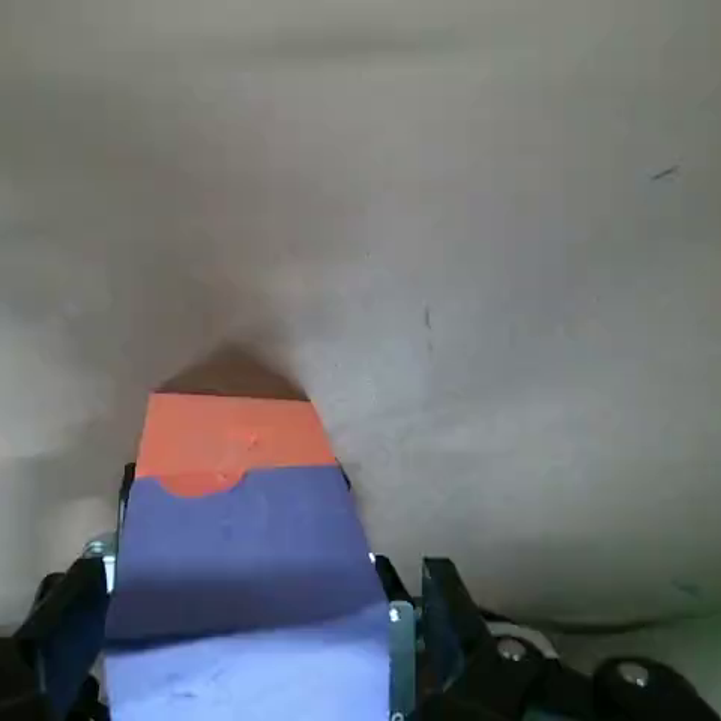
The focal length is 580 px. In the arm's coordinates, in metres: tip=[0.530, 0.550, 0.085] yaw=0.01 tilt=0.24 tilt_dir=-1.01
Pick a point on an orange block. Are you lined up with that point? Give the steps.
Orange block: pixel (239, 437)
Where the gripper would land: (269, 566)
Error right in the picture ~ -0.006 m
Error up in the picture ~ 0.016 m
Picture right, in the arm's axes = (cos(yaw), sin(yaw)) = (cos(0.01), sin(0.01)) = (1.000, 0.010)
Picture up, in the arm's axes = (-sin(yaw), cos(yaw)) = (-0.010, 1.000)
Move = error right * picture right + error up * picture up = -0.006 * (1.000, 0.010) + 0.016 * (-0.010, 1.000) = (-0.006, 0.016) m
New position = tip + move = (0.530, 0.550) + (-0.006, 0.016) = (0.524, 0.566) m
Length of the move = sqrt((-0.006)**2 + 0.016**2) = 0.017 m
Lined up (within 0.02 m)? 0.017 < 0.02, so yes
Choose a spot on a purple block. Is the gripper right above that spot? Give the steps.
Purple block: pixel (245, 565)
Where the gripper would land: (269, 566)
Error right in the picture ~ -0.007 m
Error up in the picture ~ 0.014 m
Picture right, in the arm's axes = (cos(yaw), sin(yaw)) = (cos(0.01), sin(0.01)) = (1.000, 0.010)
Picture up, in the arm's axes = (-sin(yaw), cos(yaw)) = (-0.010, 1.000)
Move = error right * picture right + error up * picture up = -0.007 * (1.000, 0.010) + 0.014 * (-0.010, 1.000) = (-0.007, 0.014) m
New position = tip + move = (0.530, 0.550) + (-0.007, 0.014) = (0.523, 0.564) m
Length of the move = sqrt((-0.007)**2 + 0.014**2) = 0.016 m
Lined up (within 0.02 m)? 0.016 < 0.02, so yes
